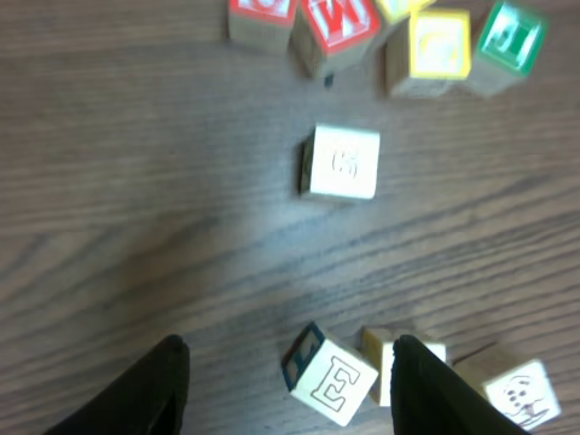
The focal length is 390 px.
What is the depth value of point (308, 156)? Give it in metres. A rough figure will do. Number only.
0.19
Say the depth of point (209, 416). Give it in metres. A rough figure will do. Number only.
0.20
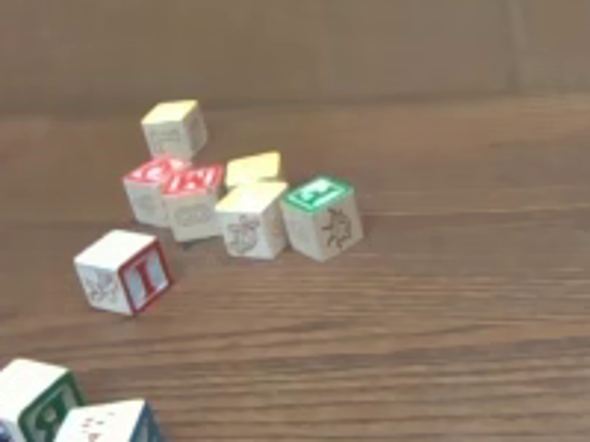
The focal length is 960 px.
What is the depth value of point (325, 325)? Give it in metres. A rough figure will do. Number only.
0.46
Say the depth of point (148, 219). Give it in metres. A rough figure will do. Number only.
0.59
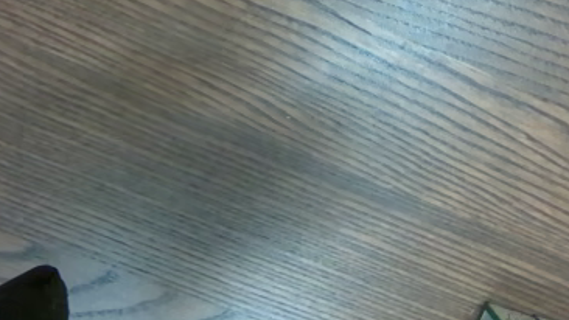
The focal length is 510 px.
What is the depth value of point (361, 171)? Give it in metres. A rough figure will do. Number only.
0.26
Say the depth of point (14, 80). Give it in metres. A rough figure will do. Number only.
0.24
